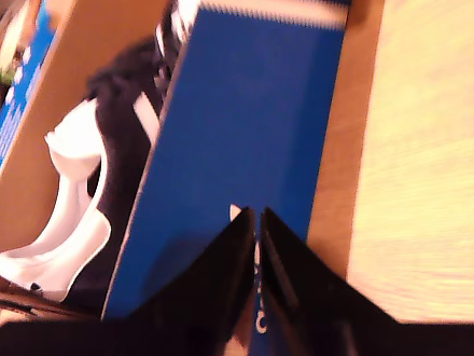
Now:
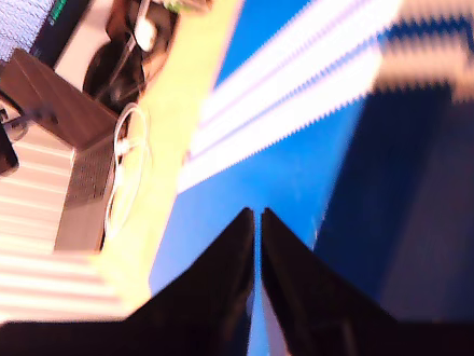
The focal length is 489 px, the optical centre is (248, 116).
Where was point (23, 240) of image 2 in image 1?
out of view
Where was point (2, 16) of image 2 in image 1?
out of view
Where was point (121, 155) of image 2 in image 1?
out of view
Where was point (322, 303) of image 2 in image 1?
on the gripper
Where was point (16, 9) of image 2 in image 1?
out of view
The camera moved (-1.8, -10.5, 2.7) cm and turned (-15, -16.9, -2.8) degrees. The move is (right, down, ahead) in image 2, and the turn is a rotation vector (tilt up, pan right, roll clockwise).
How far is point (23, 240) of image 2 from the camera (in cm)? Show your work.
Same point in image 1: out of view, so can't triangulate
Estimated depth ≈ 109.6 cm
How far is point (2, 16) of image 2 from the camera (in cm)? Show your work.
Same point in image 1: out of view, so can't triangulate
Estimated depth ≈ 83.6 cm
